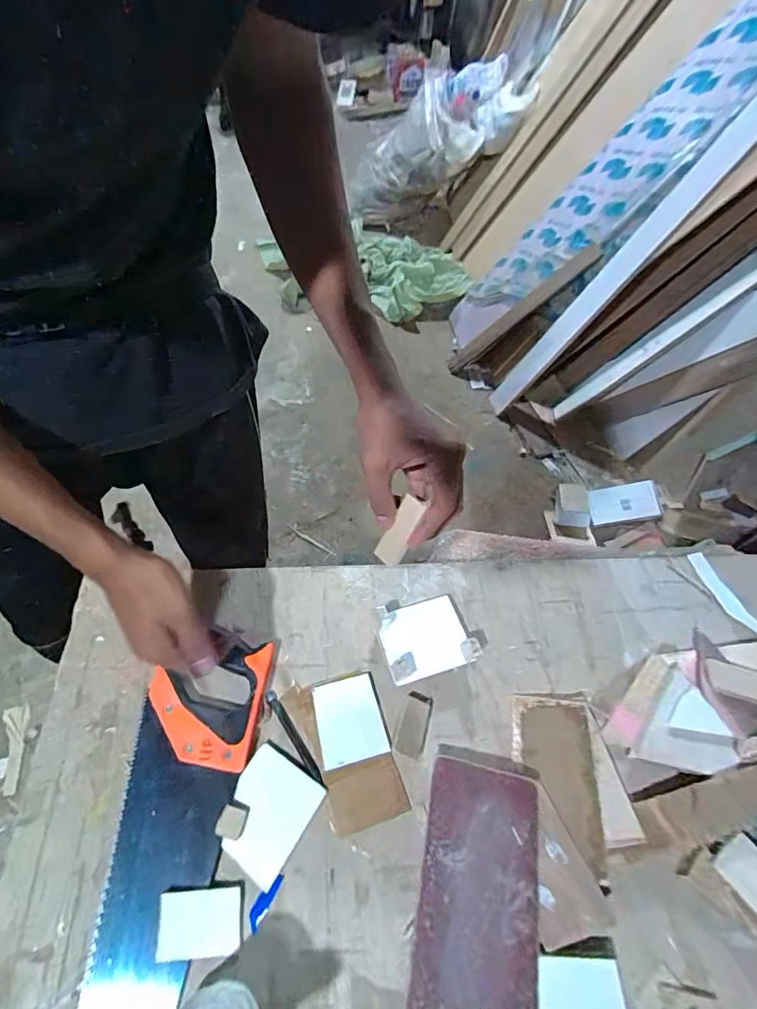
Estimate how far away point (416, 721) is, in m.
0.457
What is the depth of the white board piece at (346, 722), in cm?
46.9
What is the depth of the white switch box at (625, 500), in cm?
140.2
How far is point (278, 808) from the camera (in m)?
0.426
